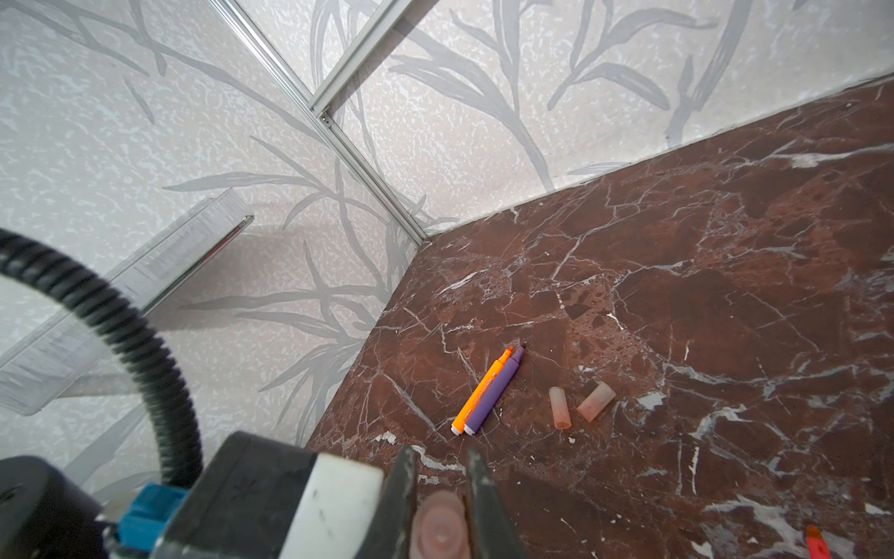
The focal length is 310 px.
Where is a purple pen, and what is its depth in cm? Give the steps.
Location: (495, 391)
Edge pixels: (466, 433), (523, 347)
Span in the image = √((523 - 466)² + (433 - 347)²) = 103 px
Physical span ≈ 12.0 cm
Distance from the camera = focal length × physical span / span in the image = 310 × 12.0 / 103 = 36.1 cm
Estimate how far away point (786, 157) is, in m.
0.344
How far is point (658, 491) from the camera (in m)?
0.239
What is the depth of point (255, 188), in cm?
64.7
